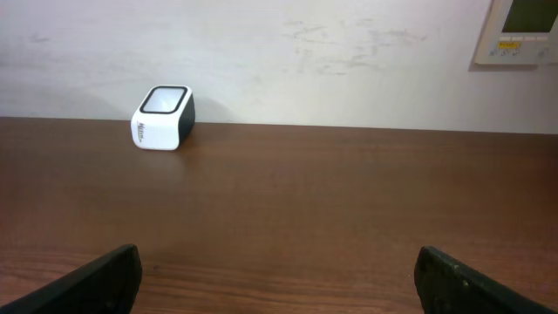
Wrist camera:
Depth order question: does pixel [51, 241] come after pixel [348, 287] going away from the camera? (Y/N) Y
What's the z-distance of pixel [58, 53] from the camera? (Unit: centimetres) Answer in a sentence. I'd estimate 59.0cm.
Checking: how far is pixel [318, 227] from my camera right now? (Unit: centimetres) Tell me briefly. Estimated at 35.0cm.
Estimate depth: pixel [184, 30]. (Unit: centimetres) Answer in a sentence. Its depth is about 54.8cm.
pixel [174, 157] vs pixel [64, 134], which is further away
Answer in a sentence. Pixel [64, 134] is deeper.
Can you estimate how far pixel [348, 287] is from pixel [174, 157]? (Unit: centimetres) Tell me briefly. ~35.9cm
